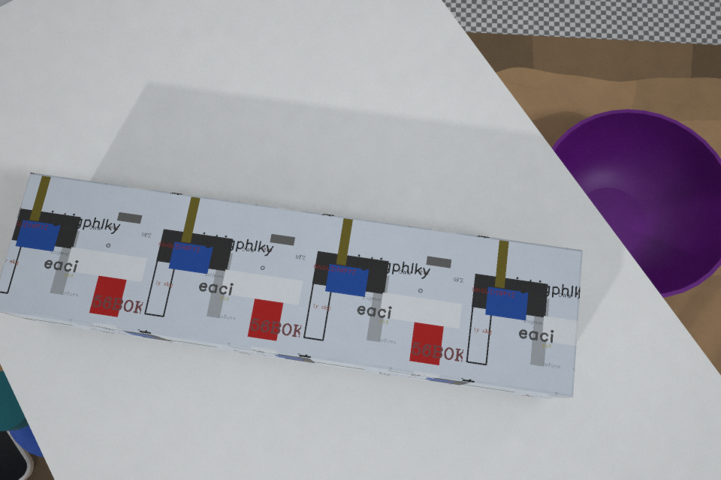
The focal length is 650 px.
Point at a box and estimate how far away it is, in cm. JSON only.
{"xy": [296, 286], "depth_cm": 20.9}
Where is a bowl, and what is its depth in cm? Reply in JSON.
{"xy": [651, 191], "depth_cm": 55.7}
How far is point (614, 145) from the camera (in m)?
0.550
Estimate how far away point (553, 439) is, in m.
0.232
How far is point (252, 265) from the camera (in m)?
0.211
